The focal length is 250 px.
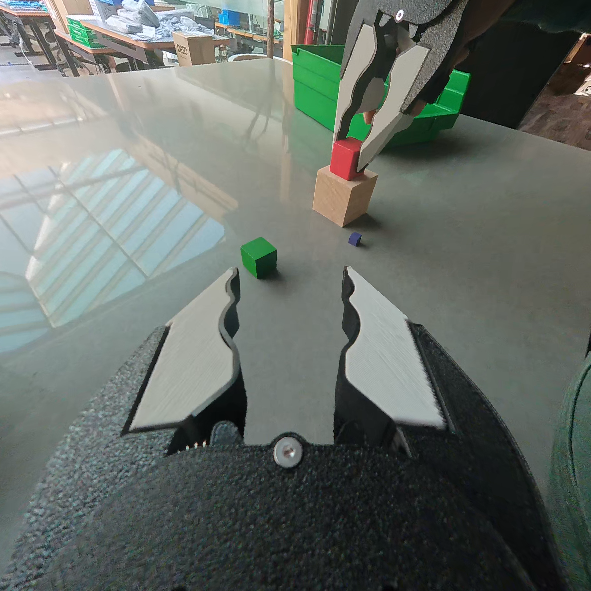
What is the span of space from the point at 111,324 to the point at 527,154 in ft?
2.43

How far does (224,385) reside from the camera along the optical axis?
0.07 meters

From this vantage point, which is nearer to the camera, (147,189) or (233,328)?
(233,328)

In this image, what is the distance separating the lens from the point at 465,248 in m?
0.29

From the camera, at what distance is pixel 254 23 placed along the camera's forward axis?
12.832ft

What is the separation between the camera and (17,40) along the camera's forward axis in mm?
3979

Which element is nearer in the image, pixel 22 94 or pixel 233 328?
pixel 233 328

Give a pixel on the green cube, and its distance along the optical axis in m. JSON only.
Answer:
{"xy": [258, 257], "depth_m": 0.225}

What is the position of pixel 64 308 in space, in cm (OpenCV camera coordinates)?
(-19.3, 1.1, 20.7)

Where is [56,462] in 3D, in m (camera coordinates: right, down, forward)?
(-0.123, 0.086, 0.127)

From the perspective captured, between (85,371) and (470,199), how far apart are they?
49.1 centimetres

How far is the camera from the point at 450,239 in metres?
0.30

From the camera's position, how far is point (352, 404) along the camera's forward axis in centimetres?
7.2

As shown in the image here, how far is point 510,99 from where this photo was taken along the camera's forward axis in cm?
270.0

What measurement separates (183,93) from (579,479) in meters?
0.85

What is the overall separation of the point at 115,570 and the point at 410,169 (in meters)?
0.51

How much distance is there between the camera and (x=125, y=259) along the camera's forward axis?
246mm

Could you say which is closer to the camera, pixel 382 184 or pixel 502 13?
pixel 502 13
